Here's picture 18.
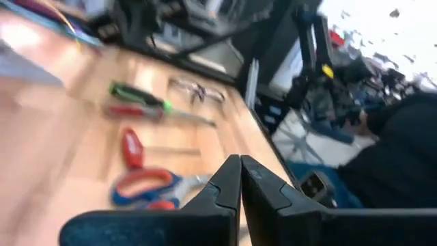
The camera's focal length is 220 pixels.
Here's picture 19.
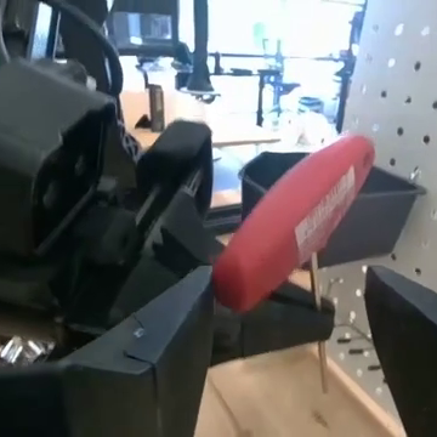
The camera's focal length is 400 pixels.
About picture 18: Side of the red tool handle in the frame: left.
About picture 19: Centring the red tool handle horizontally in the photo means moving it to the left.
